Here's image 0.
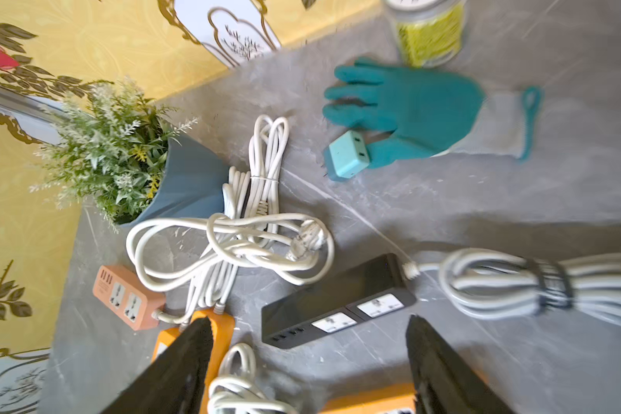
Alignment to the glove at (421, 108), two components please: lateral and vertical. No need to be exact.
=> Right: 12 centimetres, up: 3 centimetres.
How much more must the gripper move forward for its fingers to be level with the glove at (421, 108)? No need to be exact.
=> 22 centimetres.
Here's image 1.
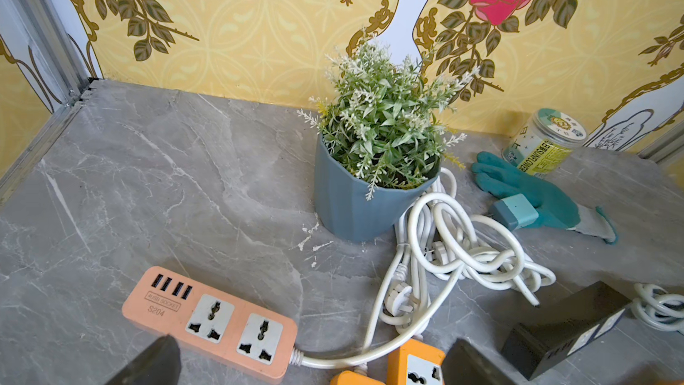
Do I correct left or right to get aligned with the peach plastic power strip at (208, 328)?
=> Left.
